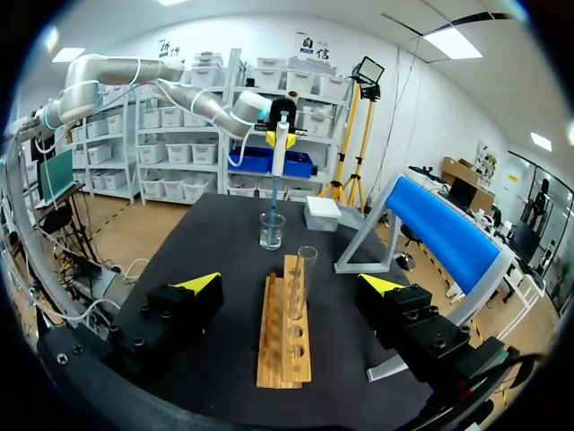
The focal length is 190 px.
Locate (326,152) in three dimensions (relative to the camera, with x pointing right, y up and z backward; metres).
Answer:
(0.452, 0.738, -2.324)

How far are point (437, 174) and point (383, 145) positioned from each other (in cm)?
130.2

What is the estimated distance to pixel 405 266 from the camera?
1615mm

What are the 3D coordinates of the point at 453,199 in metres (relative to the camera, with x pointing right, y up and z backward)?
(1.714, 0.106, -1.445)

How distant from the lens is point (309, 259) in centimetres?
19.1

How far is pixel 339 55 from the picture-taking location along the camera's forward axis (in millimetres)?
1729

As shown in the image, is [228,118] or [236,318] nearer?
[236,318]

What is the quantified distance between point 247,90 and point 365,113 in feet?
4.886

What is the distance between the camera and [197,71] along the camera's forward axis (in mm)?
1376

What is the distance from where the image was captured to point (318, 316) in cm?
32.9

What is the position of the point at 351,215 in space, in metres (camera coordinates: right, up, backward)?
(0.236, -0.020, -0.715)

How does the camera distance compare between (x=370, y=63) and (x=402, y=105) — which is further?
(x=402, y=105)

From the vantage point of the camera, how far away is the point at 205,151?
179.5 cm

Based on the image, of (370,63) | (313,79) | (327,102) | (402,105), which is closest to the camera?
(370,63)

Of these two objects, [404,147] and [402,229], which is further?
[404,147]

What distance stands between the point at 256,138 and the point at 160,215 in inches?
59.13

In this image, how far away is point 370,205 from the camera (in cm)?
267.9

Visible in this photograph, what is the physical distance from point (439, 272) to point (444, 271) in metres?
0.108

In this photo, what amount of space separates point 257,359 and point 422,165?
10.602ft

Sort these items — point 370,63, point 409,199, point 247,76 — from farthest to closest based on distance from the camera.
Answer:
point 247,76
point 370,63
point 409,199

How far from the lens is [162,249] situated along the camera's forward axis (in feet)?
1.371

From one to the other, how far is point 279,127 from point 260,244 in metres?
0.312

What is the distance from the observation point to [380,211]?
0.372 metres
